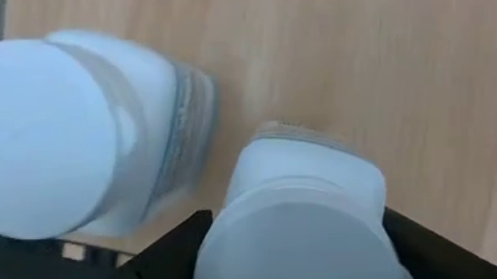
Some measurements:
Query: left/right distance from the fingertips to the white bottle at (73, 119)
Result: 42 millimetres to the left.
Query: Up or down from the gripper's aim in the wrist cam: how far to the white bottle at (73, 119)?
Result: 36 millimetres up.
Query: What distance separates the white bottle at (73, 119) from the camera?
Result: Roughly 76 millimetres.
